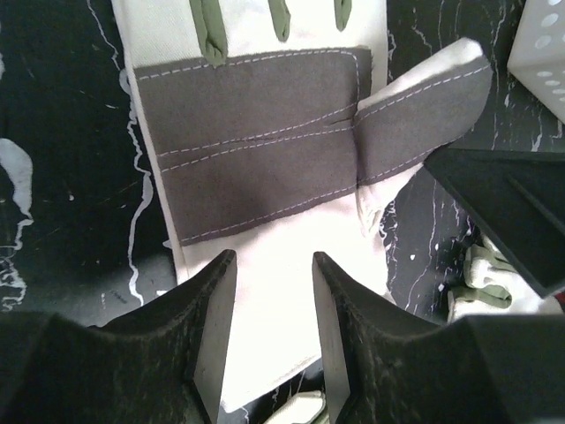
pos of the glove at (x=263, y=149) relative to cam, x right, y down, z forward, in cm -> (-0.6, -3.0, 15.9)
